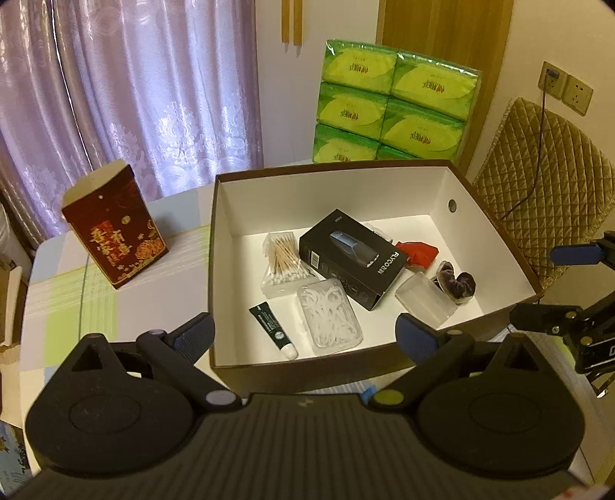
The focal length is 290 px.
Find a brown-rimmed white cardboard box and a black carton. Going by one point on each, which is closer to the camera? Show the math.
Brown-rimmed white cardboard box: at (402, 197), depth ≈ 42.9 cm
Black carton: at (338, 247), depth ≈ 36.4 cm
Comparison: 36.4 < 42.9
Answer: black carton
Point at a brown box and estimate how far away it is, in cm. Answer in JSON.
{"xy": [105, 210], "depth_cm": 27.3}
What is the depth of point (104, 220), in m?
0.278
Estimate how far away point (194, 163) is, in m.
1.316
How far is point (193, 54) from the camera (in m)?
0.934
